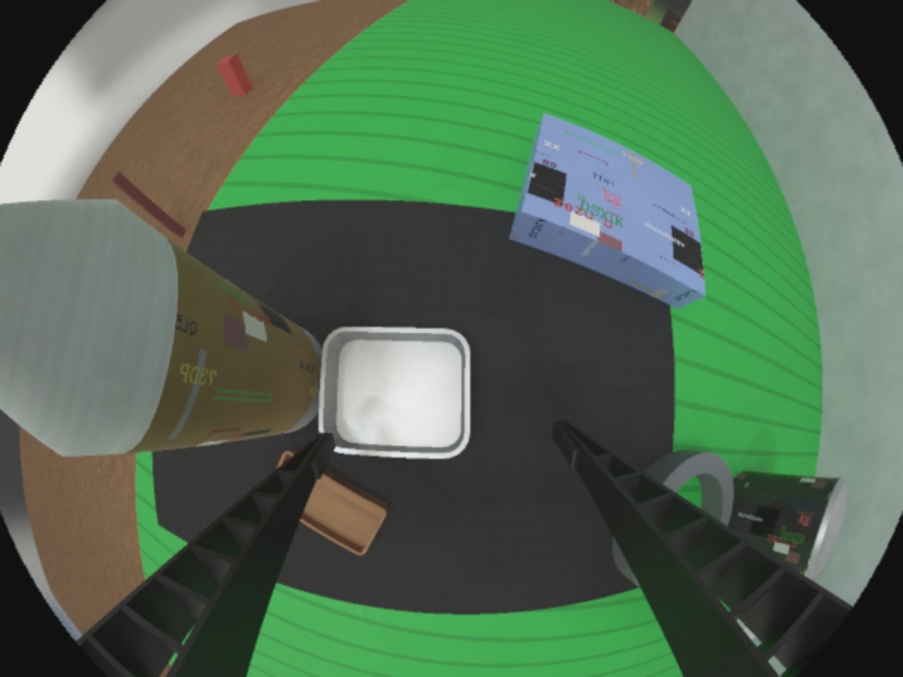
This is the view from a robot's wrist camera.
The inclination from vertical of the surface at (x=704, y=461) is 89°.
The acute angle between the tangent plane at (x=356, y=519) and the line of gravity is 90°.
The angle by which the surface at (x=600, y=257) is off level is 90°.
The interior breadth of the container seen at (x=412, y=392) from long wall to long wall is 0.057 meters.
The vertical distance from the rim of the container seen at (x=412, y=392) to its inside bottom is 0.021 meters.
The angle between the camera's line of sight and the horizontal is 78°.
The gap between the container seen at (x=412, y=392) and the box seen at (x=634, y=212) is 0.076 meters.
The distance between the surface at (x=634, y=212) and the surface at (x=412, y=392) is 0.180 meters.
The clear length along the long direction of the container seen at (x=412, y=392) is 0.068 meters.
